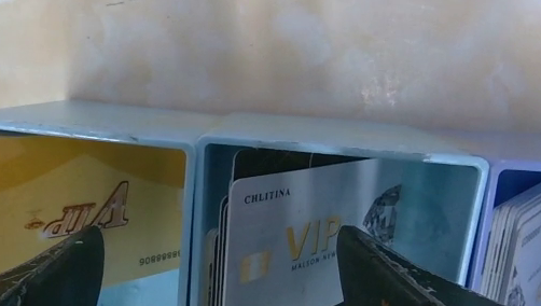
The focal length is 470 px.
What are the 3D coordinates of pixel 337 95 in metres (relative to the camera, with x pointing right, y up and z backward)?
(0.027, 0.023, -0.191)

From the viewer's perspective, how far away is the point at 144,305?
0.670ft

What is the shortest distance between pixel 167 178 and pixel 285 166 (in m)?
0.046

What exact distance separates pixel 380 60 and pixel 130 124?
10.3 centimetres

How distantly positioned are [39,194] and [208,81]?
8.4 centimetres

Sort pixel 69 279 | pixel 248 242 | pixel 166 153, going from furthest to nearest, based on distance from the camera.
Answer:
pixel 166 153 → pixel 248 242 → pixel 69 279

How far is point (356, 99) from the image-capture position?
191mm

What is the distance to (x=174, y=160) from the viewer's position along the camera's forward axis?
0.519 ft

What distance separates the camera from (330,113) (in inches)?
7.58

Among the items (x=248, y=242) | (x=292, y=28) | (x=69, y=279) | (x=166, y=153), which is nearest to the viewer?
(x=69, y=279)

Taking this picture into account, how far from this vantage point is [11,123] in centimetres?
11.9

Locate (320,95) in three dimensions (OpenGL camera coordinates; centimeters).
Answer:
(2.0, 2.3, -19.1)

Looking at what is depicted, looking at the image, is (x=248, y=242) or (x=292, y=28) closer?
(x=248, y=242)

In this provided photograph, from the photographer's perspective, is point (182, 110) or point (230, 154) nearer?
point (230, 154)

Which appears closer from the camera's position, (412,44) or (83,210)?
(83,210)

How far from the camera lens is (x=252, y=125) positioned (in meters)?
0.151

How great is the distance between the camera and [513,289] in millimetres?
139

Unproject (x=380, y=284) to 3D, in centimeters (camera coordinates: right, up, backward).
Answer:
(2.5, -3.0, -10.8)

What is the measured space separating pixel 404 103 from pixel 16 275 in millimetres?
152

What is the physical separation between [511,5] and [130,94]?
0.499 ft

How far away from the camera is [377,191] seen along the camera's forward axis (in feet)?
0.561

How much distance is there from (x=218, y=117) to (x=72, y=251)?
7.9 centimetres

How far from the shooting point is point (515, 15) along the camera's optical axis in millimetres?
185
